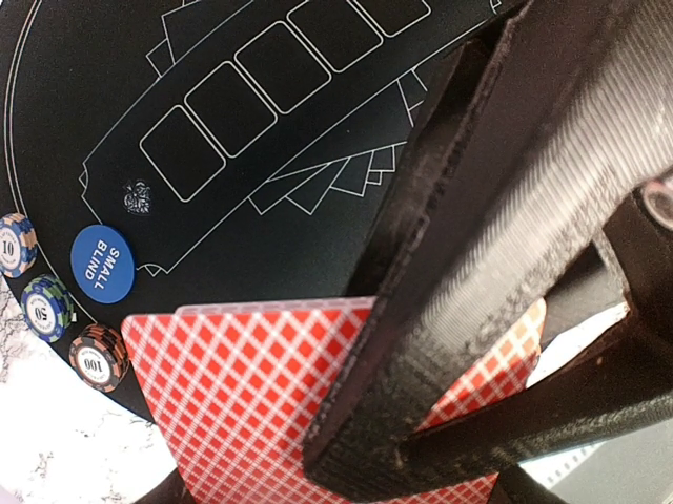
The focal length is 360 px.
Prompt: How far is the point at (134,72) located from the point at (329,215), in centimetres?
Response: Roughly 14.1 centimetres in a straight line.

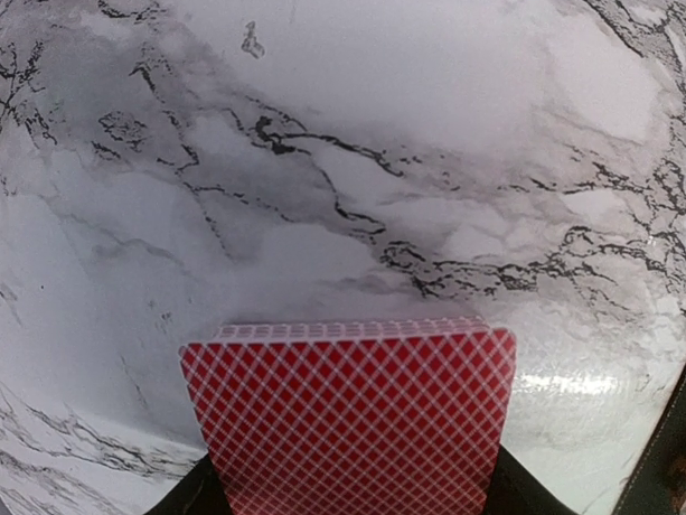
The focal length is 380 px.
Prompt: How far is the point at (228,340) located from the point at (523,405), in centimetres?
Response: Roughly 7.5 centimetres in a straight line.

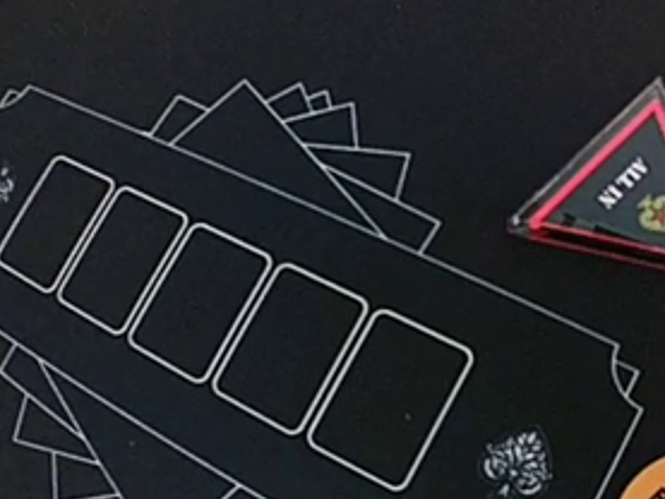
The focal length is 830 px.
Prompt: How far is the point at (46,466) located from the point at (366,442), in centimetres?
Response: Roughly 11.0 centimetres in a straight line.

